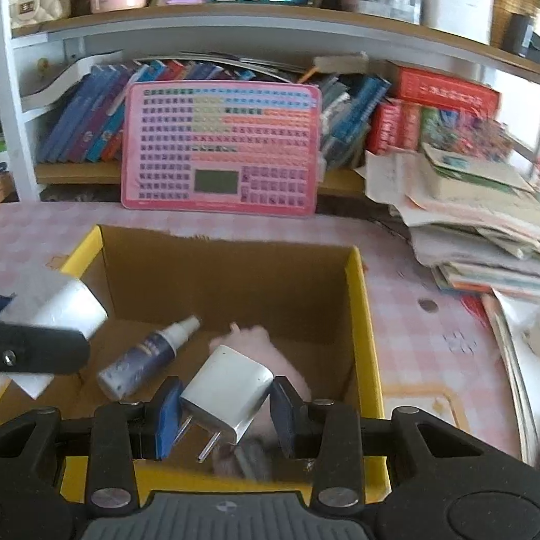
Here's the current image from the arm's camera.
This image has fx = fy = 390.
If both were identical tools, which would look larger to this wrist camera, the small white charger at (229,397) or the pink keyboard toy?
=> the small white charger
Suppose the small white charger at (229,397) and the pink keyboard toy traded spots. Would the small white charger at (229,397) then be nearer the camera than the pink keyboard toy?
=> no
If the camera photo were rotated 360 degrees, which side of the pink keyboard toy would the large charger at (56,306) appear on: right or left?
=> left
To stop the large charger at (56,306) from being pushed sideways into the pink keyboard toy, which side of the large charger at (56,306) should a stopper go on, left or right, as the camera sees it?
=> right
To hold on to the part of the box at (364,322) with a single half-width crop, which side should I cut away, right or left?
=> left
If the image were rotated by four quarter turns, would the box at (364,322) sit on the left or right?
=> right
